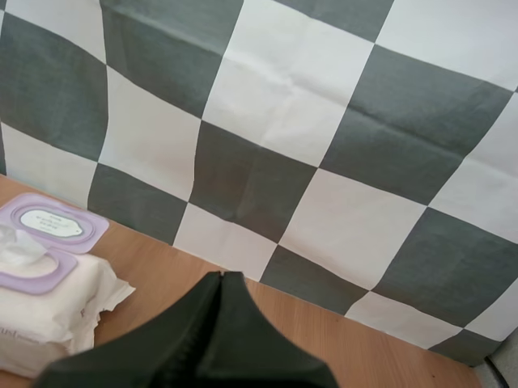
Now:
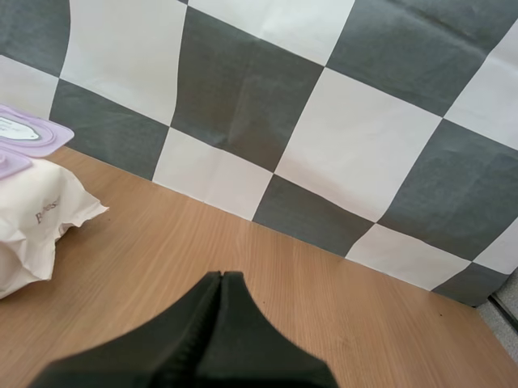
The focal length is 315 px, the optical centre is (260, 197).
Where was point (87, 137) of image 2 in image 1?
[119, 208]
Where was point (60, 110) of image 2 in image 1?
[97, 187]
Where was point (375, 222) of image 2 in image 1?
[370, 290]
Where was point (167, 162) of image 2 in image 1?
[186, 231]
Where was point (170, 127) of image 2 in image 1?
[188, 202]
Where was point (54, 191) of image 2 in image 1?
[94, 285]
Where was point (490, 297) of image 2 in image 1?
[486, 358]
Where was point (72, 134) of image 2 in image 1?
[107, 224]
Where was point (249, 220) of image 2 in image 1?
[257, 281]
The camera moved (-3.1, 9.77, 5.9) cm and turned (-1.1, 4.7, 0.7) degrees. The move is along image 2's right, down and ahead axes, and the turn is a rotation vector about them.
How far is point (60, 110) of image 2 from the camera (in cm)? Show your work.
Same point in image 1: (97, 187)
Lens distortion: small
Corrected for the turn = (97, 187) rotated by (1.1, -4.7, -0.7) degrees = (62, 183)
Parallax in y = 183 - 110 = 73 px
Pixels from centre = 183 - 197 = -14 px
Depth = (focal length * move down - pixels from centre * move ahead) / parallax = (315 * 9.77 - (-14) * 5.9) / 73 = (3077.55 - (-82.6)) / 73 = 3160.15 / 73 = 43.3 cm
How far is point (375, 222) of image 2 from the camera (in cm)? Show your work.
Same point in image 1: (370, 290)
Lens distortion: small
Corrected for the turn = (370, 290) rotated by (1.1, -4.7, -0.7) degrees = (342, 280)
Parallax in y = 280 - 222 = 58 px
Pixels from centre = 280 - 197 = 83 px
Depth = (focal length * move down - pixels from centre * move ahead) / parallax = (315 * 9.77 - 83 * 5.9) / 58 = (3077.55 - 489.7) / 58 = 2587.85 / 58 = 44.6 cm
